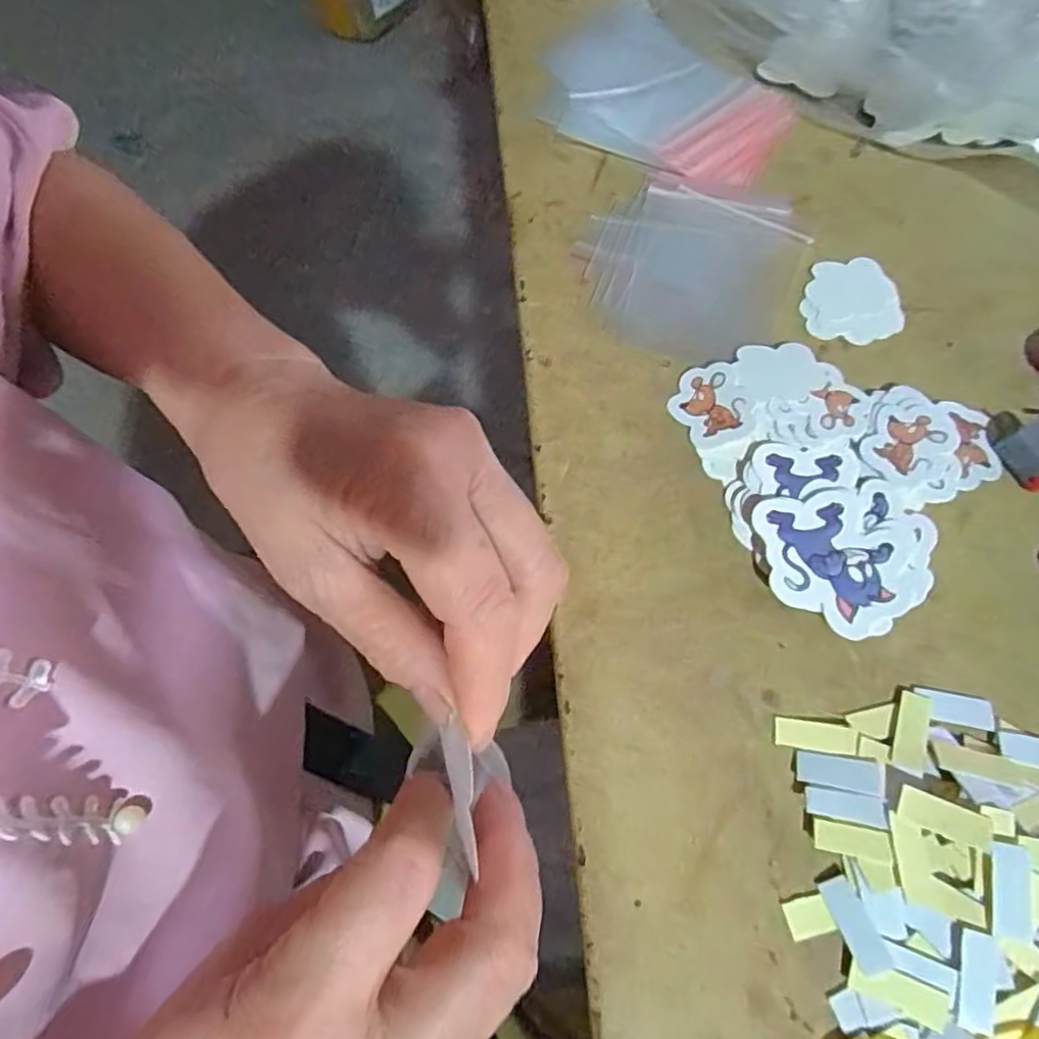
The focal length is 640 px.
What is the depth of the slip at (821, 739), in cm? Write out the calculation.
Edges: (773, 731), (858, 741)
Physical size ≈ 3.2 cm
Size in pixels = sqrt((858 - 773)^2 + (741 - 731)^2) = 86 px
Depth = focal length * physical size / size in pixels = 640 * 3.2 / 86 = 23.8 cm
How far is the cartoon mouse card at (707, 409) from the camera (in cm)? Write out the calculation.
Edges: (716, 364), (716, 444)
Physical size ≈ 3.6 cm
Size in pixels = 444 - 364 = 80 px
Depth = focal length * physical size / size in pixels = 640 * 3.6 / 80 = 28.8 cm
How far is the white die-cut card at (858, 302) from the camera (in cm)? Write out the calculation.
Edges: (798, 308), (902, 308)
Physical size ≈ 5.0 cm
Size in pixels = 902 - 798 = 104 px
Depth = focal length * physical size / size in pixels = 640 * 5.0 / 104 = 30.8 cm
